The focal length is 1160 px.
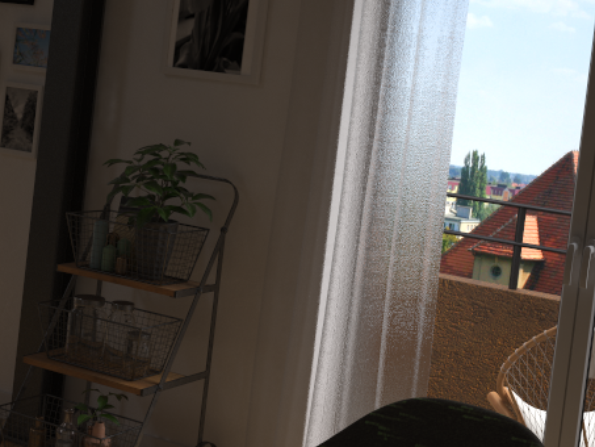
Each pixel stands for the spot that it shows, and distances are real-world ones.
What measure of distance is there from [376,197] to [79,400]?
4.95ft

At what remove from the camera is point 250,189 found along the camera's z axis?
4069mm

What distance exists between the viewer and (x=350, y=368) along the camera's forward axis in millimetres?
3779

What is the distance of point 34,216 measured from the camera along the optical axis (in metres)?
4.33

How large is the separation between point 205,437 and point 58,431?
0.58m

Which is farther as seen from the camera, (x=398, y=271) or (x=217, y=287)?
(x=217, y=287)

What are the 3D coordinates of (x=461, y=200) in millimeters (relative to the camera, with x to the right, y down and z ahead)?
(556, -79, 3935)

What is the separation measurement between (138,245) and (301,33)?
894 mm

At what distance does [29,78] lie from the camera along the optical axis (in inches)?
179

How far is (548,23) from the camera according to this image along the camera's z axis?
12.3 feet

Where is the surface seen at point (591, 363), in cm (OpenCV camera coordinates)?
(94, 44, 375)

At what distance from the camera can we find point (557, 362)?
3789mm

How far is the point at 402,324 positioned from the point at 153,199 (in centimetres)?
93

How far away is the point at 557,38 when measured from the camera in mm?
3742

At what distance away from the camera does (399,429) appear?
242 cm

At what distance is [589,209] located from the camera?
12.2 feet

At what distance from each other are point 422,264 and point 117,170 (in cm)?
127

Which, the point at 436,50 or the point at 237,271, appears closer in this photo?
the point at 436,50

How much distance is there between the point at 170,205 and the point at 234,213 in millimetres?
297

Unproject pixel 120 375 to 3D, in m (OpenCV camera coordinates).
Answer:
(-0.57, 0.49, 3.82)

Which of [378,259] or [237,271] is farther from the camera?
[237,271]
